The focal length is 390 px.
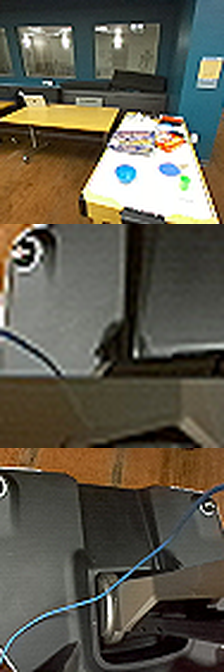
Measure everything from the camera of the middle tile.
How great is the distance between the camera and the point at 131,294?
51.5 centimetres

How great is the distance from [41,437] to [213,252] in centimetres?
39.6

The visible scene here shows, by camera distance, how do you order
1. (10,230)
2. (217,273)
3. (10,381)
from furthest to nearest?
(10,230) > (217,273) > (10,381)

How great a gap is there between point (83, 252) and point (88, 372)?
6.88 inches

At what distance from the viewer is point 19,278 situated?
0.63 metres

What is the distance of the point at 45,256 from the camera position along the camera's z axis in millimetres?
597

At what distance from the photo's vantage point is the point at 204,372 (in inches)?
13.01

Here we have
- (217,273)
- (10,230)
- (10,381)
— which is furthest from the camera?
(10,230)

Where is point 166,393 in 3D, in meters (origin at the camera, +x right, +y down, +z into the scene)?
(0.033, 0.036, 0.236)

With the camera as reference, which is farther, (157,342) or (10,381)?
(157,342)

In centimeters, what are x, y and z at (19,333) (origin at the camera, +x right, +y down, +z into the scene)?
(-13.4, -0.4, 60.5)

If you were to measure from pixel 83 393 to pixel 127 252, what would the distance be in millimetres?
378

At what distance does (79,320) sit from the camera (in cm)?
54.0

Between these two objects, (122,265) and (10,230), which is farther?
(10,230)

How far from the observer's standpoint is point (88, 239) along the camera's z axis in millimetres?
563

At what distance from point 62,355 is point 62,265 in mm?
134

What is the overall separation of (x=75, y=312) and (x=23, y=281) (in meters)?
0.12

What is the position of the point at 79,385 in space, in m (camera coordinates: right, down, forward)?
(-0.013, 0.021, 0.173)

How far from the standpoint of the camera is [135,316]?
20.18 inches

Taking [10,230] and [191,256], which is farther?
[10,230]

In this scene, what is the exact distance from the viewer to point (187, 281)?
49.2 cm

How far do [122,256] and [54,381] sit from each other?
384mm

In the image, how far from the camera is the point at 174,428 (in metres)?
0.27
